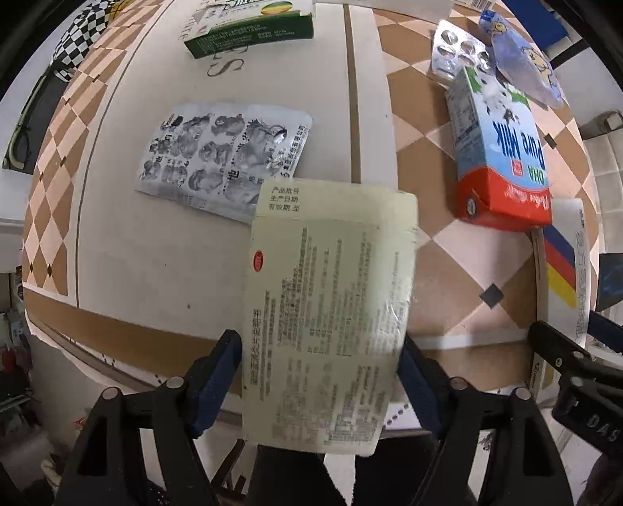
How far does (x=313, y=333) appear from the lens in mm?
99

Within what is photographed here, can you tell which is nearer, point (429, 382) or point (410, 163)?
point (429, 382)

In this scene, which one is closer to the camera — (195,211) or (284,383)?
(284,383)

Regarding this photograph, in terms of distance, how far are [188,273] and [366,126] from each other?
0.129 meters

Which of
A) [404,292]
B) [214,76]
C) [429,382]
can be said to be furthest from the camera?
[214,76]

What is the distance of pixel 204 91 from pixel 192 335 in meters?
0.159

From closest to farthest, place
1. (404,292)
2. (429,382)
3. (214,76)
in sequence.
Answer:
(429,382), (404,292), (214,76)

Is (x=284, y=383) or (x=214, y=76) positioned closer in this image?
(x=284, y=383)

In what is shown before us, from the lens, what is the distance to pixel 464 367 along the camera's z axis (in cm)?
10.4

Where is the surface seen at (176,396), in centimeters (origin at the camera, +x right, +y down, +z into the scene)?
(-4.3, 4.5, 5.9)

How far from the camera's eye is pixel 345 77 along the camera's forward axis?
11.7 cm

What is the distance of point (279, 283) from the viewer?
0.326 ft

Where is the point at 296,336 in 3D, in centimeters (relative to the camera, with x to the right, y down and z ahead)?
(-0.6, 3.5, 9.9)

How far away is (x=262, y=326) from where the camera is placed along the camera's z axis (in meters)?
0.100

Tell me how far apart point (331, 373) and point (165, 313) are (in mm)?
107

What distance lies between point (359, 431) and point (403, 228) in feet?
0.320

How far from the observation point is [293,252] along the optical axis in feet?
0.326

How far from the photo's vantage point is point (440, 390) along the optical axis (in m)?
0.063

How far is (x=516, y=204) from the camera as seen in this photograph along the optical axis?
86 millimetres

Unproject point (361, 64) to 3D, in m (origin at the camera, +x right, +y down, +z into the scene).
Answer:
(0.031, -0.119, 0.116)

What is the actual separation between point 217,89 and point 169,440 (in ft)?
0.593

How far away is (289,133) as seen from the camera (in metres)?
0.118
